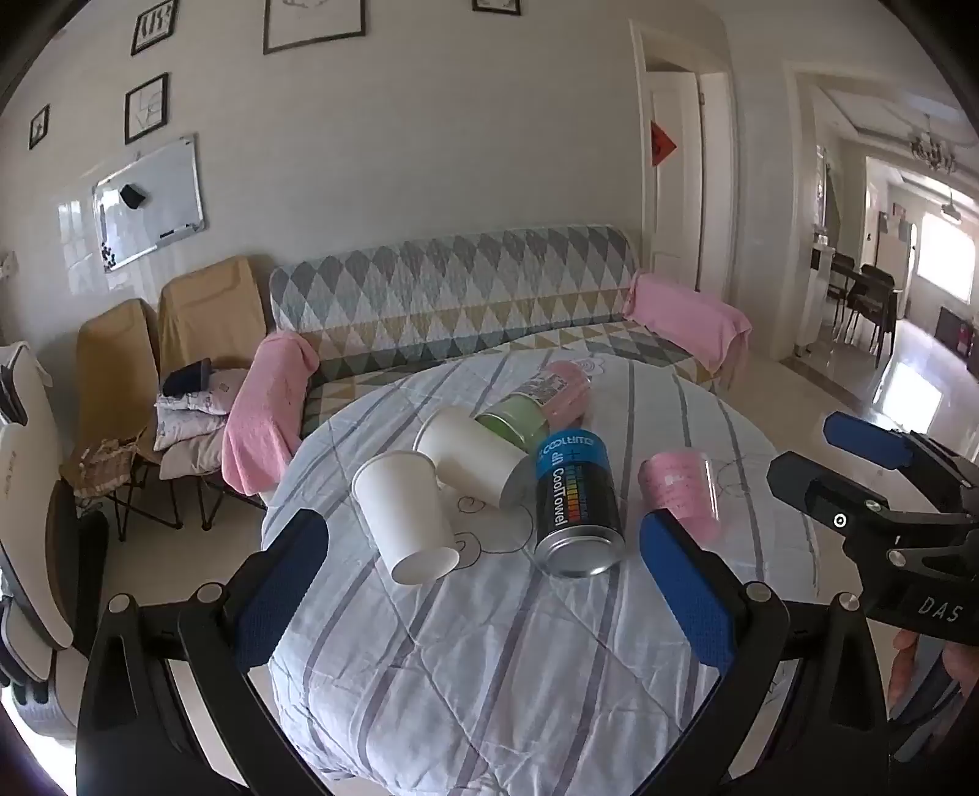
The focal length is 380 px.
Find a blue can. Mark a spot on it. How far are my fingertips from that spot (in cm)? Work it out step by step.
Where the fingertips would meet: at (479, 501), depth ≈ 13.1 cm
Blue can: at (579, 526), depth ≈ 22.6 cm
Ahead = object depth − fingertip depth = 22.6 − 13.1 = 9.5 cm
Right of the fingertips ≈ 6.3 cm
Down from the fingertips ≈ 4.3 cm
Total distance = √(ahead² + right² + down²) = √(9.5² + 6.3² + 4.3²) = 12.2 cm
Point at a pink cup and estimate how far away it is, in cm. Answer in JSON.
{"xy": [678, 482], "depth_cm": 25.3}
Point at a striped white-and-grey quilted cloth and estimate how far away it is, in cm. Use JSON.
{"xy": [501, 675], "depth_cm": 19.0}
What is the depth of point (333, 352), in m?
1.286
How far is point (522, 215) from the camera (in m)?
1.517
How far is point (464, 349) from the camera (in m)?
1.432
